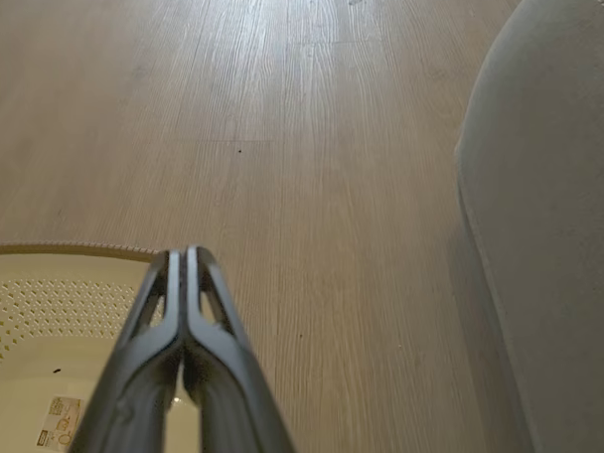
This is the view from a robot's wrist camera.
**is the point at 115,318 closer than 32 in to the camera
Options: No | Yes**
Yes

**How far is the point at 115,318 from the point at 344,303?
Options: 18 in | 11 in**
11 in

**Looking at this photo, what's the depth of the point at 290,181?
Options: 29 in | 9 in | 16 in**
29 in

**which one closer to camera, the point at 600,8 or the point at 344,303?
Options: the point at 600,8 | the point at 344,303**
the point at 600,8

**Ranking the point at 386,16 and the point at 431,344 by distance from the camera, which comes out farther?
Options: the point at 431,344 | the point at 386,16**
the point at 386,16

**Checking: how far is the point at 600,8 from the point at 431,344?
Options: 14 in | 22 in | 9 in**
14 in

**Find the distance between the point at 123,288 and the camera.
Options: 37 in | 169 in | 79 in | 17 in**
17 in

